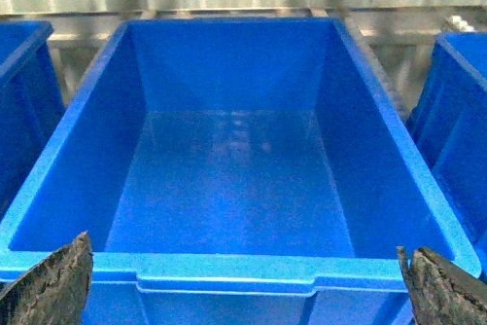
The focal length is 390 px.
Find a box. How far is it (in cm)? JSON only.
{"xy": [226, 270], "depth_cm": 26.3}
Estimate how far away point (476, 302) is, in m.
0.075
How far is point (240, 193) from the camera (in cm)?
57.5
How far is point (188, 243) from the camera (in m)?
0.505
